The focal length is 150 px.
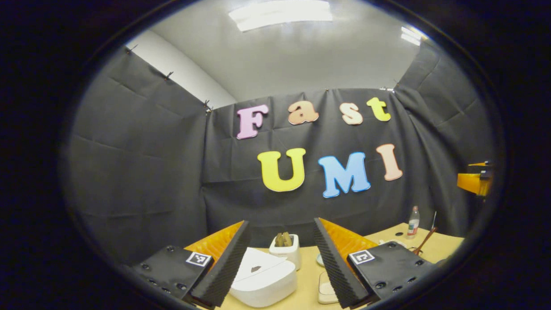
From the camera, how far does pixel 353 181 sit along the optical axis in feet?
3.052

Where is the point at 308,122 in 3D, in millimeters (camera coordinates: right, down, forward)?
(285, -316, 1169)

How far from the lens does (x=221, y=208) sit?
1054mm

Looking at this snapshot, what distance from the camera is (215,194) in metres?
1.112

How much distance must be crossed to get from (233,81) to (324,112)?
2.563 metres

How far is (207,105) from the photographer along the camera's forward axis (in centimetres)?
153.9

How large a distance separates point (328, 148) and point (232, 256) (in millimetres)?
1074

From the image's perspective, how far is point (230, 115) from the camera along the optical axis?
141.1 cm

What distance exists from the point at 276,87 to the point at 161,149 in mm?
2901

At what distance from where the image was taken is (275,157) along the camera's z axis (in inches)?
43.87

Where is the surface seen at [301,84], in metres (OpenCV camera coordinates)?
(0.580, -1.812, 2.809)

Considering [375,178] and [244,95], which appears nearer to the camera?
[375,178]

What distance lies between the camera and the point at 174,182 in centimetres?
87.6

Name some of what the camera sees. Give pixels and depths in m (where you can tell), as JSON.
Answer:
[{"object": "white rice cooker", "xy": [264, 277]}, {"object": "table", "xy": [307, 290]}, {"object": "small white toaster", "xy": [286, 250], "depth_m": 0.527}]

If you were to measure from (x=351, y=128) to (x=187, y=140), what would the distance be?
4.763ft

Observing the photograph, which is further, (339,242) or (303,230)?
(303,230)

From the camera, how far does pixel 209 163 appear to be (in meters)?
1.247
